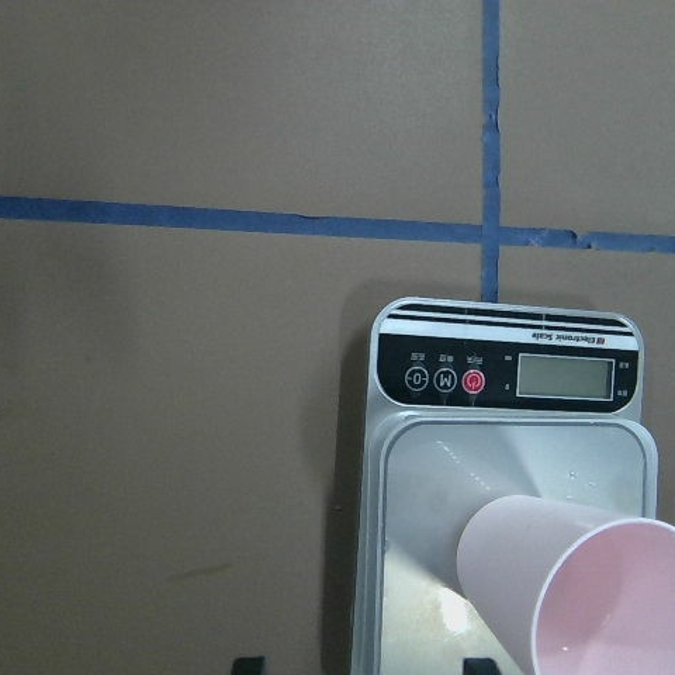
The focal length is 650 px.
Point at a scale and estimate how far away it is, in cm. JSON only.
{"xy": [495, 401], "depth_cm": 32.2}
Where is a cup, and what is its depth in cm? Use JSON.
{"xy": [582, 589], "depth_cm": 29.0}
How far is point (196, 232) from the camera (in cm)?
30.9
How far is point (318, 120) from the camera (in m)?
0.321
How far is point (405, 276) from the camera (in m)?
0.332
